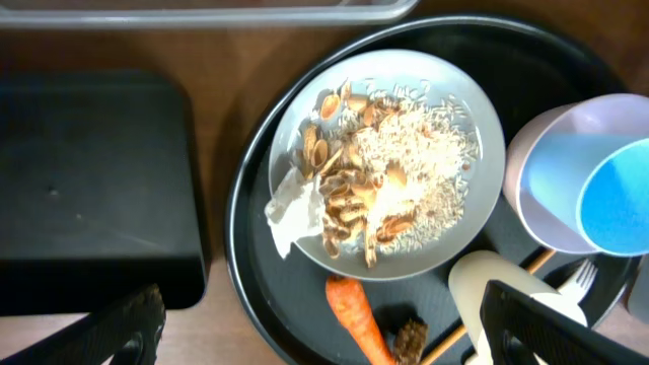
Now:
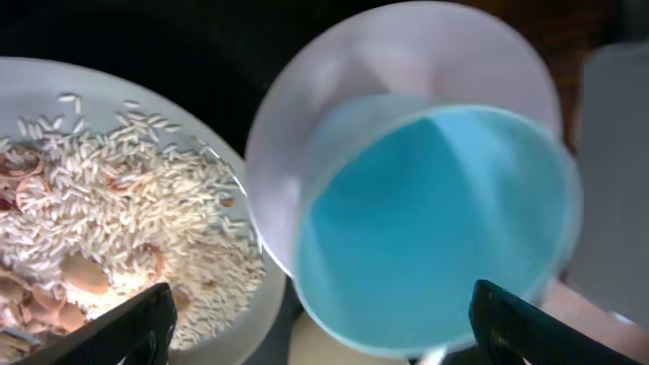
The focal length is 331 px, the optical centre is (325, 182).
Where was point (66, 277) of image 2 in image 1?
[388, 172]
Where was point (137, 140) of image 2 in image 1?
[444, 115]
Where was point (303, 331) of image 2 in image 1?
[470, 263]
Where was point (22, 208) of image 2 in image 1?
[380, 128]
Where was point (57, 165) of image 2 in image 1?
[403, 113]
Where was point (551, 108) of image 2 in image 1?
out of view
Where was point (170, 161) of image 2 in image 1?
[453, 133]
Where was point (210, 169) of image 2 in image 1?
[468, 145]
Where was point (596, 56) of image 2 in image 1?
out of view
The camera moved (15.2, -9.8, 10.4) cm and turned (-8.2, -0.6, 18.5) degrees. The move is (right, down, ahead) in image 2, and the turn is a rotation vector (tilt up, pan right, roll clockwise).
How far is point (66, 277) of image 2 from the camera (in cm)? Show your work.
In image 1: (388, 172)
Lens distortion: small
Without the rotation = (388, 172) rotated by (8.2, 0.6, -18.5) degrees = (379, 104)
Shift in x = 379 - 66 = 313 px
Pixels from centre = 379 - 325 = 54 px
Depth = (focal length * move right - pixels from centre * move ahead) / shift = (331 * 15.2 - 54 * 10.4) / 313 = (5031.2 - 561.6) / 313 = 4469.6 / 313 = 14.3 cm
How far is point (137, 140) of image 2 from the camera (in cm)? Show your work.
In image 1: (444, 115)
Lens distortion: small
Without the rotation = (444, 115) rotated by (8.2, 0.6, -18.5) degrees = (417, 27)
Shift in x = 417 - 137 = 280 px
Pixels from centre = 417 - 325 = 92 px
Depth = (focal length * move right - pixels from centre * move ahead) / shift = (331 * 15.2 - 92 * 10.4) / 280 = (5031.2 - 956.8) / 280 = 4074.4 / 280 = 14.6 cm
